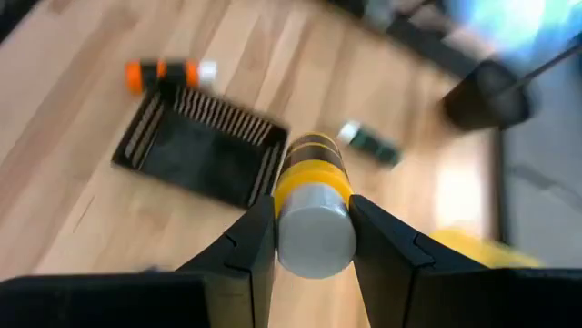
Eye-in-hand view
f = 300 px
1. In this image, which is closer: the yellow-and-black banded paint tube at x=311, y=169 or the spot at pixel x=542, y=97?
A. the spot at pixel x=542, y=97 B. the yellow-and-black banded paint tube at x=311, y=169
B
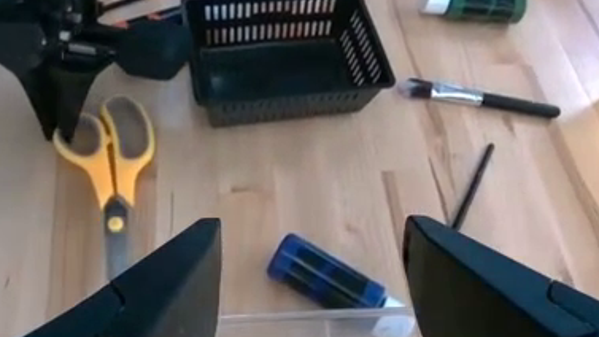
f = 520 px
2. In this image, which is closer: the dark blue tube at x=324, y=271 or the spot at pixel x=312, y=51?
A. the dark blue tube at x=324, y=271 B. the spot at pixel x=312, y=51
A
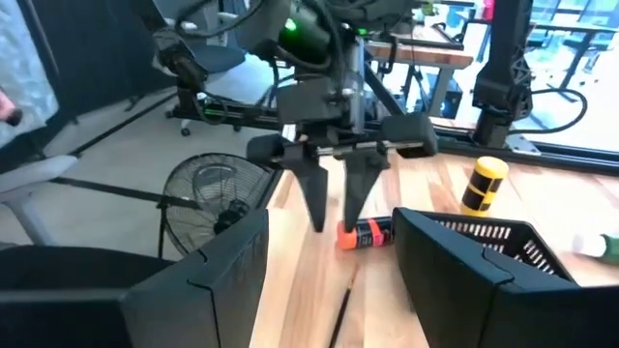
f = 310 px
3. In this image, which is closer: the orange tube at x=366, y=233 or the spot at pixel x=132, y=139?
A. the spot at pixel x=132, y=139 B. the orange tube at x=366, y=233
B
